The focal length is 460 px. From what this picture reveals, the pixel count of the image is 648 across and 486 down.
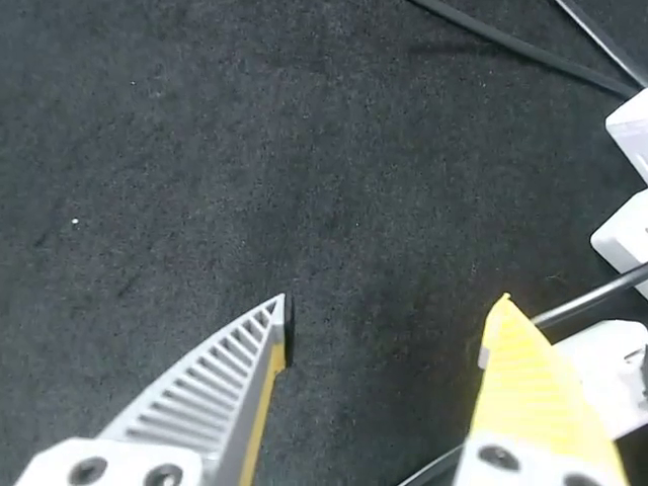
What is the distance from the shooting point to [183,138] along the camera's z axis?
0.189 metres

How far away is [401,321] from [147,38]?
15.8 cm

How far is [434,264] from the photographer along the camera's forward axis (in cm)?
17.5

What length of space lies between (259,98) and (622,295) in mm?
158

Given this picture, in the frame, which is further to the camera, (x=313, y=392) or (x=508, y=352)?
(x=313, y=392)

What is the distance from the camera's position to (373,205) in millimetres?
180

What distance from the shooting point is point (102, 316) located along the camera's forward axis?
7.01 inches

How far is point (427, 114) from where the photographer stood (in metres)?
0.185

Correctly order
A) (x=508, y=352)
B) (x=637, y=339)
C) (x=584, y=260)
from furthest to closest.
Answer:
1. (x=584, y=260)
2. (x=637, y=339)
3. (x=508, y=352)

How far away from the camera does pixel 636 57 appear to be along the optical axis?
0.186 m

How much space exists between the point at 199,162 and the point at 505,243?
0.124 metres

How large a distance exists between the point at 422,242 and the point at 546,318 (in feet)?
0.169

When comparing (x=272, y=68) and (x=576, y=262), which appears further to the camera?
(x=272, y=68)

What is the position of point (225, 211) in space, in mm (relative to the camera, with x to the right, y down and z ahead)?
(-35, -11, 183)

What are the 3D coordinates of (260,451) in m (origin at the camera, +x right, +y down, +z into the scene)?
(-0.019, 0.077, 0.166)

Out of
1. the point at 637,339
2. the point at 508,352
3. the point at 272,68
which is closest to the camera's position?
the point at 508,352

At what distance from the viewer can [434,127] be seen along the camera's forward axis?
18.4cm

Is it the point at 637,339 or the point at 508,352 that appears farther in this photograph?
the point at 637,339

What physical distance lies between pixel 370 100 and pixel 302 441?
0.134 m

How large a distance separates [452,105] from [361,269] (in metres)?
0.076

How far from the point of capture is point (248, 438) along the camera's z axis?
9.4 centimetres

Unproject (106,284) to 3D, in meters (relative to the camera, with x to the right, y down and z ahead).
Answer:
(-0.080, 0.018, 0.180)

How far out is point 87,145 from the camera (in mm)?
191
